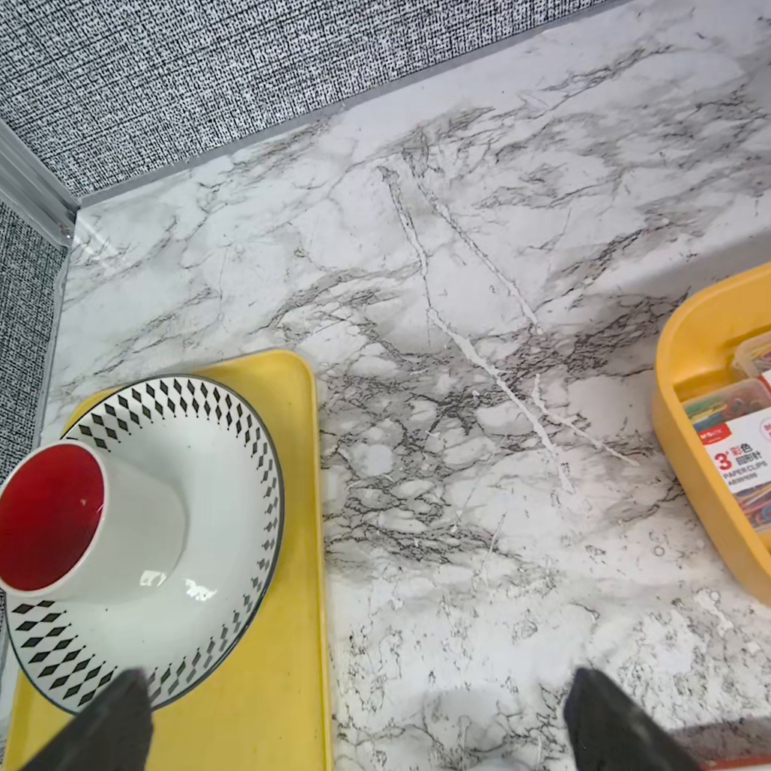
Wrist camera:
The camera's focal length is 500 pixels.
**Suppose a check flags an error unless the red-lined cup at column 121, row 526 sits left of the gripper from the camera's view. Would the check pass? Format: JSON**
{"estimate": "yes"}

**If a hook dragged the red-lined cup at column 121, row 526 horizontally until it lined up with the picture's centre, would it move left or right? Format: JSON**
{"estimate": "right"}

